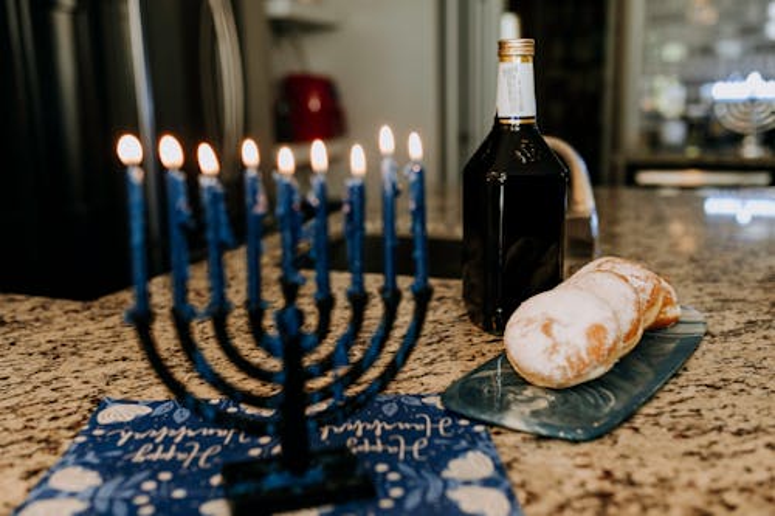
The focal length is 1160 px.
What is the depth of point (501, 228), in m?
1.106
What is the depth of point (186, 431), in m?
0.920
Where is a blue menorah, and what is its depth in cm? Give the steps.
Pixel: (296, 350)
Edges: (200, 149), (312, 502)
Size in the image = sqrt((312 - 200)^2 + (502 - 149)^2) = 370 px
Real size ≈ 26.5 cm
Depth = focal length * real size / size in the image = 1160 * 26.5 / 370 = 83.1 cm
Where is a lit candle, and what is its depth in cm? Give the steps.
Pixel: (177, 222)
Edges: (169, 135), (183, 315)
Size in the image = sqrt((183 - 169)^2 + (315 - 135)^2) = 181 px
Real size ≈ 11.9 cm
Depth = focal length * real size / size in the image = 1160 * 11.9 / 181 = 76.3 cm
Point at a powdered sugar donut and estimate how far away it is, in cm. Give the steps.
Pixel: (563, 338)
Edges: (506, 347), (619, 327)
Size in the image = sqrt((619 - 506)^2 + (347 - 327)^2) = 115 px
Real size ≈ 9.4 cm
Depth = focal length * real size / size in the image = 1160 * 9.4 / 115 = 94.8 cm
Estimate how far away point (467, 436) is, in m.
0.903
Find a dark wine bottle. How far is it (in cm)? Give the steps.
Pixel: (512, 200)
Edges: (499, 333), (521, 39)
Size in the image = sqrt((521 - 499)^2 + (333 - 39)^2) = 295 px
Real size ≈ 28.3 cm
Depth = focal length * real size / size in the image = 1160 * 28.3 / 295 = 111.3 cm
